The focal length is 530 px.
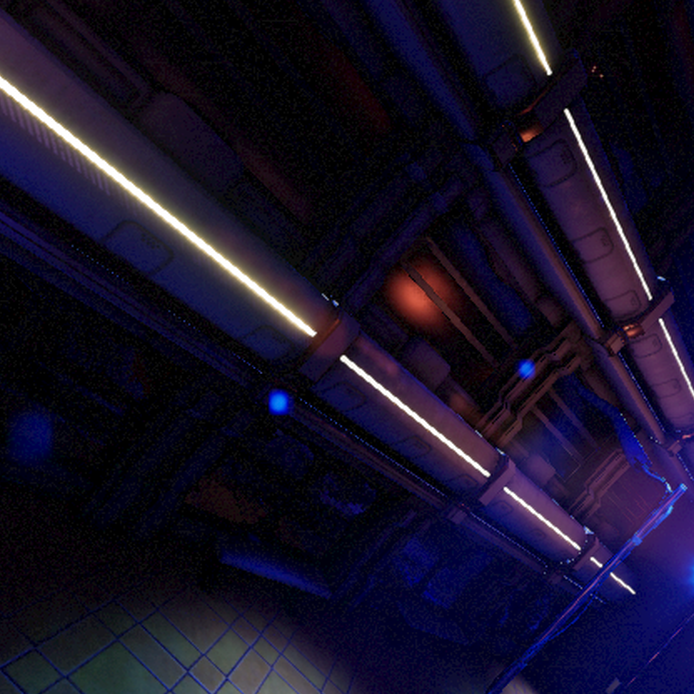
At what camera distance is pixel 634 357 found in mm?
10884

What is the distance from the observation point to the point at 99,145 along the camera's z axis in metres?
5.67

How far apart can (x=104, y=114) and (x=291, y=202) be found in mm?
2656

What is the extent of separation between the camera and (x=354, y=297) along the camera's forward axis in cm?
811

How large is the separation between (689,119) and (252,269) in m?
9.03

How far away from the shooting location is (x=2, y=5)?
566 centimetres

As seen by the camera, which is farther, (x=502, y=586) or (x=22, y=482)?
(x=502, y=586)

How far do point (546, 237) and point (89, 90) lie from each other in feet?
21.1

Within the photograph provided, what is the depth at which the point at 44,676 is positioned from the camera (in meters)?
5.64

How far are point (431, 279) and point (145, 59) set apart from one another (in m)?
4.97

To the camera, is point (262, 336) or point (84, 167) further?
point (262, 336)

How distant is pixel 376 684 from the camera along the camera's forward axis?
9471mm

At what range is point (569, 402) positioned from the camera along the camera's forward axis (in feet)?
39.9

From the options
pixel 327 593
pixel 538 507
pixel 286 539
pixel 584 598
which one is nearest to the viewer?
pixel 584 598

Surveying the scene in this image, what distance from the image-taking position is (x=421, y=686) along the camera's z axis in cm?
1053

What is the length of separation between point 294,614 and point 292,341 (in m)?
5.49

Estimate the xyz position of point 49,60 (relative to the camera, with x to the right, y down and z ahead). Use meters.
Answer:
(-2.61, -2.54, 5.43)

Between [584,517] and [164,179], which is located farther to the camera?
[584,517]

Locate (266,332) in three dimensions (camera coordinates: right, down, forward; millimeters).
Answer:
(-984, -155, 7092)

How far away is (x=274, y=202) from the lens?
764 centimetres

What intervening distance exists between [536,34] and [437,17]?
4.20ft

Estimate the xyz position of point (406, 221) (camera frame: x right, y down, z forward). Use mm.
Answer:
(940, -1867, 8117)

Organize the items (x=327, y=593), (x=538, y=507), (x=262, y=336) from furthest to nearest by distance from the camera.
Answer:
(x=538, y=507)
(x=327, y=593)
(x=262, y=336)
